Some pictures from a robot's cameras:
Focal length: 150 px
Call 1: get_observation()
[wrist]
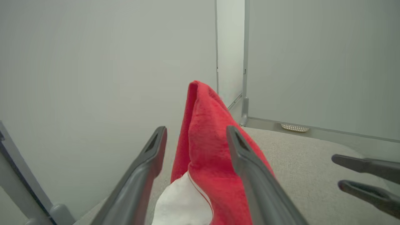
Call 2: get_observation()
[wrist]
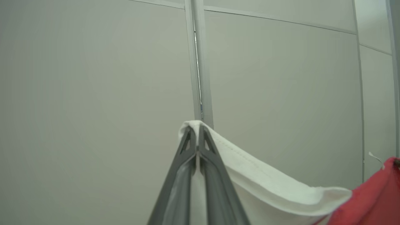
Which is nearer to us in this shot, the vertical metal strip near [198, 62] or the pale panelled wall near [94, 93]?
The pale panelled wall
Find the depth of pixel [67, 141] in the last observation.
About 15.4 inches
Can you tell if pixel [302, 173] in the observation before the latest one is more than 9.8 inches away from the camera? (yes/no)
Yes
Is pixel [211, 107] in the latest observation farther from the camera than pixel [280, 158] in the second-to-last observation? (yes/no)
Yes
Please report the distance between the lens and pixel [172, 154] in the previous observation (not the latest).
About 16.8 inches
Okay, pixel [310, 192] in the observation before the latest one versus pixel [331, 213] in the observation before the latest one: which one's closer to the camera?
Pixel [331, 213] in the observation before the latest one
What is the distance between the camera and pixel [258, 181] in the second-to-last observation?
About 2.7 inches
